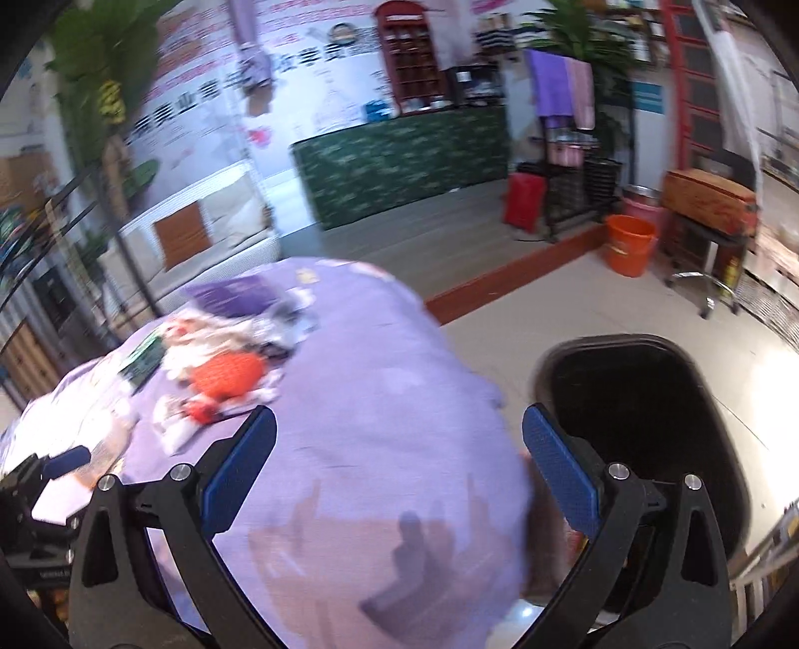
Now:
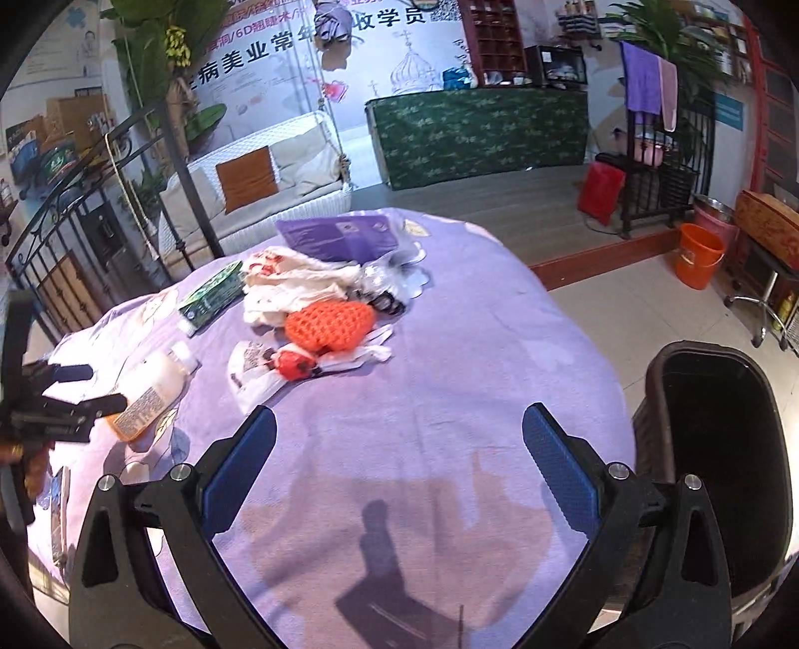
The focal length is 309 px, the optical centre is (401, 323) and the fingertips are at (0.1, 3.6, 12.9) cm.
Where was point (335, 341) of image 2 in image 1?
[229, 388]
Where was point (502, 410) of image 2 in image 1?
[352, 433]
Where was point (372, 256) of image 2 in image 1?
[260, 310]
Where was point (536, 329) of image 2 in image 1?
[394, 356]
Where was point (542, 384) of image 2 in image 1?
[393, 406]
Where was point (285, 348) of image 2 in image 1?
[195, 398]
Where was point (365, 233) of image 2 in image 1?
[252, 290]
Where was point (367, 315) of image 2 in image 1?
[255, 363]
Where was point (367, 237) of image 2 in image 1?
[255, 294]
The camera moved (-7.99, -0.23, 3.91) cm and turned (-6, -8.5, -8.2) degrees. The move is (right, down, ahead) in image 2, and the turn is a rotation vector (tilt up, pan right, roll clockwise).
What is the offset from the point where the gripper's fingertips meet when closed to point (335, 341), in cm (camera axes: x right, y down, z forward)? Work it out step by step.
Same point in image 1: (229, 388)
Lens distortion: too large to triangulate
Estimated depth ≈ 25.6 cm
Right of the camera = (x − centre x) × depth ÷ focal length = (335 − 401) × 25.6 ÷ 309 = -5.5 cm
Down from the camera = (y − centre y) × depth ÷ focal length = (341 − 323) × 25.6 ÷ 309 = 1.5 cm
Offset = (right, down, depth) − fingertips = (-5.5, 1.5, 25.6) − (0.1, 3.6, 12.9) = (-5.6, -2.1, 12.7) cm
If I closed now, would that point be between the fingertips? no
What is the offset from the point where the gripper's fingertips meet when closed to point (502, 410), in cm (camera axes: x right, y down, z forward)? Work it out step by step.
Same point in image 1: (352, 433)
Lens distortion: too large to triangulate
Estimated depth ≈ 19.3 cm
Right of the camera ≈ 6.7 cm
Down from the camera ≈ 5.8 cm
Offset = (right, down, depth) − fingertips = (6.7, 5.8, 19.3) − (0.1, 3.6, 12.9) = (6.6, 2.2, 6.4) cm
If I closed now, would that point be between the fingertips? no
